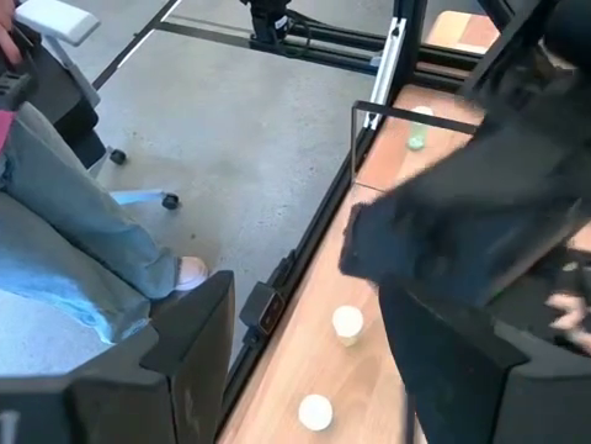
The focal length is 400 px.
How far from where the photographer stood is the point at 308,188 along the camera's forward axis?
1.65 meters

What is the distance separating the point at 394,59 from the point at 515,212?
1.641ft

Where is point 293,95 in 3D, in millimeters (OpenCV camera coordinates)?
(-12, -615, 1932)

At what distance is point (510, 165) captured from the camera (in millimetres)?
139

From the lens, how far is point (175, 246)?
158.1cm

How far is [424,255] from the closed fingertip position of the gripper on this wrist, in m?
0.06

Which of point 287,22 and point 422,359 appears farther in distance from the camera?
point 287,22

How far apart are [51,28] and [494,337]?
1.27 metres

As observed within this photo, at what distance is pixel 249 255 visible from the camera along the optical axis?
1.53 metres

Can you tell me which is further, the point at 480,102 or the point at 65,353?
the point at 65,353

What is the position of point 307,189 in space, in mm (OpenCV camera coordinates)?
(45, -135, 1651)

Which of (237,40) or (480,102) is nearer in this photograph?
(480,102)

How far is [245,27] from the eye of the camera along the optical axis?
2.25 metres

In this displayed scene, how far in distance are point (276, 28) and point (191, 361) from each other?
71.4 cm

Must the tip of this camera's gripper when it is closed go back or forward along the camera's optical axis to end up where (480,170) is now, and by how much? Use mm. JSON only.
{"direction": "forward", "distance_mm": 27}

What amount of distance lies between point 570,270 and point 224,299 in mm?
255

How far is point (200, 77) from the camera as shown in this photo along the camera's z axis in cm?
209.7

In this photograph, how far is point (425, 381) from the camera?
3.38 inches

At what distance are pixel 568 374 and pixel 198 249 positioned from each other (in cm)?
156.3

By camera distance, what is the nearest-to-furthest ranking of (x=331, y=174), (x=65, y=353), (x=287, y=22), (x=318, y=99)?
(x=287, y=22) → (x=65, y=353) → (x=331, y=174) → (x=318, y=99)

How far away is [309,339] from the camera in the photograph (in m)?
0.42

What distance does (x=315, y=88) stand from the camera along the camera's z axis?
194.6 centimetres

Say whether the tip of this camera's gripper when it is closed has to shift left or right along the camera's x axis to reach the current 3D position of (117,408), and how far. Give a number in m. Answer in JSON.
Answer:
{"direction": "left", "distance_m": 0.024}

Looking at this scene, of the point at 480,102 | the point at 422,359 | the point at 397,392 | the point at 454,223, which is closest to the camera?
the point at 422,359

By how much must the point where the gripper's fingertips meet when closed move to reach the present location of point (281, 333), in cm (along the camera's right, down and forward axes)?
(-2.1, 10.2, 31.8)

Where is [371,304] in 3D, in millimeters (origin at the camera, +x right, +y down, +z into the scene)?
(80, 87, 427)

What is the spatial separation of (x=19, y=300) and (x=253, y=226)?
987mm
